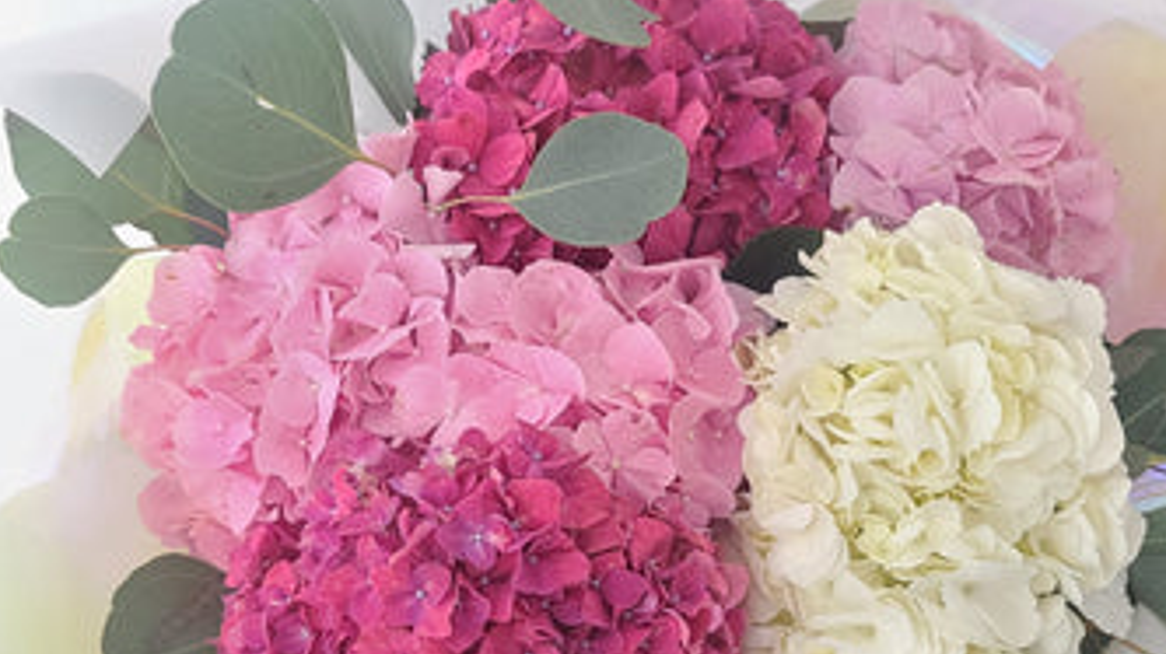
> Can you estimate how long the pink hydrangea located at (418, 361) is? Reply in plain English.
It's 18.0 cm long.
